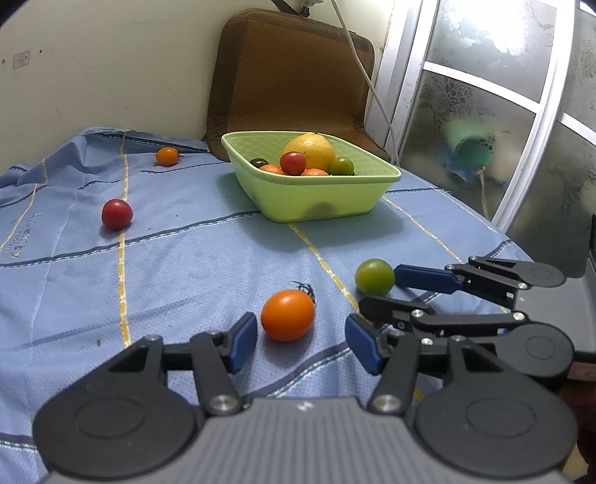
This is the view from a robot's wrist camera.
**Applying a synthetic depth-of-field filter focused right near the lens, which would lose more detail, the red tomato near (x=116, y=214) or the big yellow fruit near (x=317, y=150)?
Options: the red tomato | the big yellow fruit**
the big yellow fruit

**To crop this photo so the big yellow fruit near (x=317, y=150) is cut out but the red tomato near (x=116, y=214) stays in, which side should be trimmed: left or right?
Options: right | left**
right

